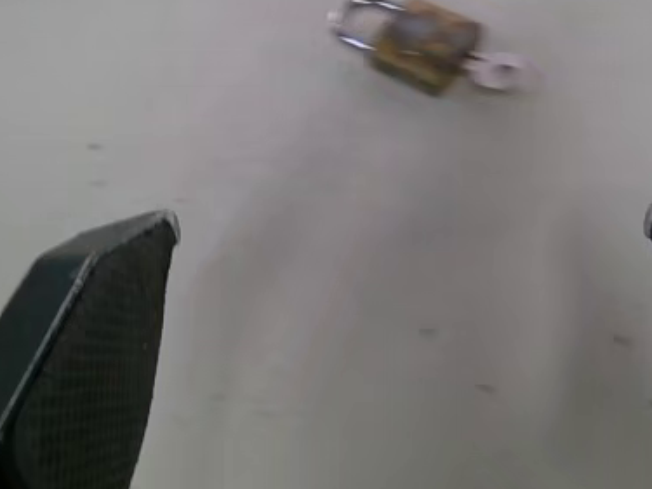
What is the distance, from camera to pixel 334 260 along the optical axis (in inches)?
5.91

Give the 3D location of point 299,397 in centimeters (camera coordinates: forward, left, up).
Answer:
(13.3, 0.5, -2.9)

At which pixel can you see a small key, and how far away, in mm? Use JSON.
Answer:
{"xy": [498, 68], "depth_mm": 163}

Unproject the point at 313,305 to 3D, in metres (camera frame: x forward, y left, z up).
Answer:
(0.145, 0.002, -0.013)

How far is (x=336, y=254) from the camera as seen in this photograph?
0.15 m

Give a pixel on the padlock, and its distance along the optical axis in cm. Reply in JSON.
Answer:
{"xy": [416, 44], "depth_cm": 16.5}

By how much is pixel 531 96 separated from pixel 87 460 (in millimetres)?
127

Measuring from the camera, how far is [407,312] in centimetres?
14.0

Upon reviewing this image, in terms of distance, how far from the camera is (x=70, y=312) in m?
0.07

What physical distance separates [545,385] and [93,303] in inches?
3.19

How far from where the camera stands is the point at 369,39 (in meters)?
0.18

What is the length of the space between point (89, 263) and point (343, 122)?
105 mm

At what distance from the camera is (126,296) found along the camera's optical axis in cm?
8.2

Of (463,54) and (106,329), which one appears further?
(463,54)

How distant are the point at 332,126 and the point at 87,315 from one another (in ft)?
0.35

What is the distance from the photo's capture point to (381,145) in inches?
6.41

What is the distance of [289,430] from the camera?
12.8 cm
